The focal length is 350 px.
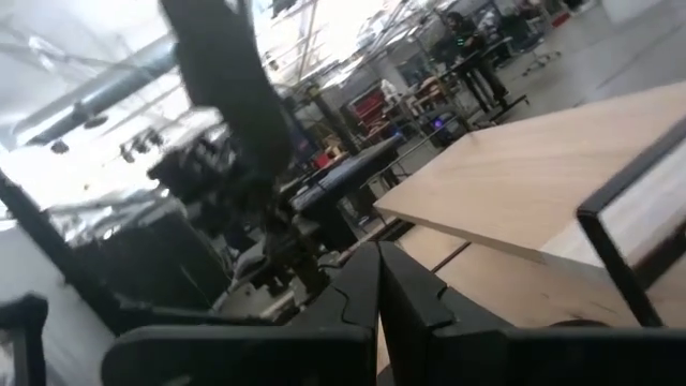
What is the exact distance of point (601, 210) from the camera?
13.6 centimetres

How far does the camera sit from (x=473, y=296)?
443 mm

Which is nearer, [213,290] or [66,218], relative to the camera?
[66,218]

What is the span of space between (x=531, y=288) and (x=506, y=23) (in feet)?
15.91

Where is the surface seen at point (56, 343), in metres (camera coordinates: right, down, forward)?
(-2.709, 1.393, 3.250)

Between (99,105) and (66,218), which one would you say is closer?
(99,105)

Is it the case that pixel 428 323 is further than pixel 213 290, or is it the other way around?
pixel 213 290

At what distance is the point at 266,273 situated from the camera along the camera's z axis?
1.14 metres

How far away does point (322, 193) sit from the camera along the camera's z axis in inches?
47.08

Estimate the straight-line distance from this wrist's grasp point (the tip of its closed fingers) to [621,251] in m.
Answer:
0.11

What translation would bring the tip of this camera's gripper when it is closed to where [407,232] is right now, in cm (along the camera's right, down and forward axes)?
(13.3, 6.4, 67.9)

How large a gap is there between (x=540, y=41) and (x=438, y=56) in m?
1.38

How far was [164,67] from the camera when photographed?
10.530 feet

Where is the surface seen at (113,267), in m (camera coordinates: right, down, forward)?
(-2.513, 0.783, 3.759)

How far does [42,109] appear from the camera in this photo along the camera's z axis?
3.00 m

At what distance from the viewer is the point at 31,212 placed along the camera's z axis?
2.159 ft

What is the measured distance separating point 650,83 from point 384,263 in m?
3.74

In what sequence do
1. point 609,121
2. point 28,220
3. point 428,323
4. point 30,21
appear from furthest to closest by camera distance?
point 30,21, point 28,220, point 609,121, point 428,323

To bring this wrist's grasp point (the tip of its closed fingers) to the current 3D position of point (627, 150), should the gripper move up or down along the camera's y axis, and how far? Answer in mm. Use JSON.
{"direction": "up", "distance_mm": 47}

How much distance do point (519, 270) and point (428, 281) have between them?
0.41 meters

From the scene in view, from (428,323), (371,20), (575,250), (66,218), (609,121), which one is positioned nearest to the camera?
(428,323)

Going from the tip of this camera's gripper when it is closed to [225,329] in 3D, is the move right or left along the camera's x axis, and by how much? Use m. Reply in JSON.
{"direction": "left", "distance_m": 0.023}

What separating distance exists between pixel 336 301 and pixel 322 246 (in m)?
1.14

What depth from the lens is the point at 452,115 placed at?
4522 millimetres

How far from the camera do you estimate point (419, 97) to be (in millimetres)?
4494

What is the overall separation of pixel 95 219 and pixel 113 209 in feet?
0.62

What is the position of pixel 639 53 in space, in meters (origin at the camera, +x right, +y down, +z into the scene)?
(2.957, -1.427, 3.465)
